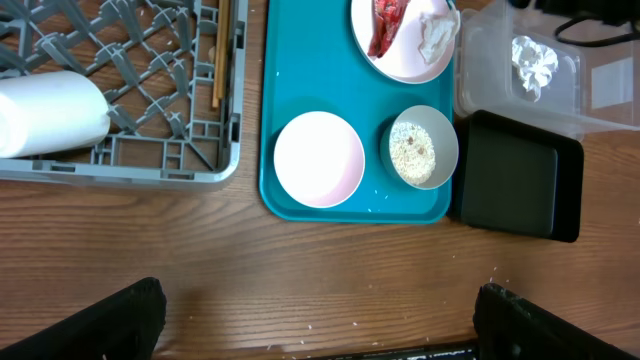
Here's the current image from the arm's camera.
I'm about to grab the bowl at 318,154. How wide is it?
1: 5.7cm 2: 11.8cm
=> 2
